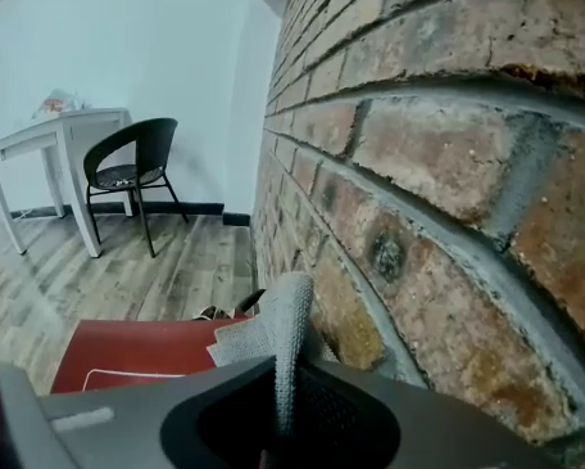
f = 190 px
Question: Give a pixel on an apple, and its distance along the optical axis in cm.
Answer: Not visible.

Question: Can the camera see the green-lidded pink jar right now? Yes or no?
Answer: No.

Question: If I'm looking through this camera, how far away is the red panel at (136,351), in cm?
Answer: 9.2

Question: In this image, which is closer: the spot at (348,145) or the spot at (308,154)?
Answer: spot at (348,145)

